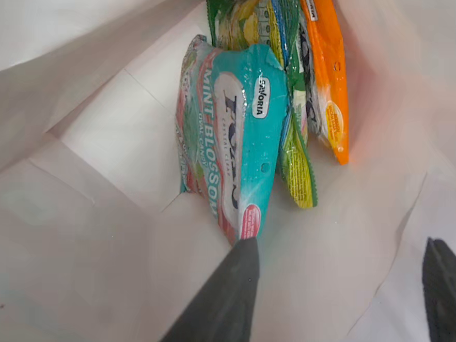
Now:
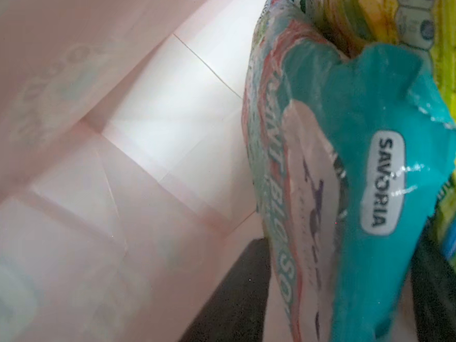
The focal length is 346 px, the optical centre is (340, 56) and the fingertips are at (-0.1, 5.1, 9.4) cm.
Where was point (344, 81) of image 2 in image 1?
[244, 57]
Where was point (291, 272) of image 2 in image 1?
[216, 179]
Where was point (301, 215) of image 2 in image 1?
[223, 132]
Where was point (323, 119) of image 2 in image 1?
[236, 74]
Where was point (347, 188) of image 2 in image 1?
[246, 102]
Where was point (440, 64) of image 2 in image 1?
[274, 53]
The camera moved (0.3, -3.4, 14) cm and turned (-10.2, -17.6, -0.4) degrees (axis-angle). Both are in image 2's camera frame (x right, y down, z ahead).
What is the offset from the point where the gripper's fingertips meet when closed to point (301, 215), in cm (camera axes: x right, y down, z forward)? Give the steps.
Match in image 1: (223, 132)
Lens distortion: small
Without the rotation = (223, 132) rotated by (10.2, 17.6, 0.4) degrees = (335, 66)
Parallax in y = 66 − 215 = -149 px
Pixels from centre = 66 − 56 = 10 px
Depth = (focal length × move down − pixels from centre × move ahead) / parallax = (346 × (-3.4) − 10 × 14) / (-149) = (-1176.4 − 140) / (-149) = -1316.4 / (-149) = 8.8 cm
Right of the camera ≈ -1.0 cm
Down from the camera ≈ 3.8 cm
From the fingertips = (right, down, depth) − fingertips = (-1.0, 3.8, 8.8) − (-0.1, 5.1, 9.4) = (-0.9, -1.3, -0.6) cm
Would the fingertips close on that exact spot? maybe
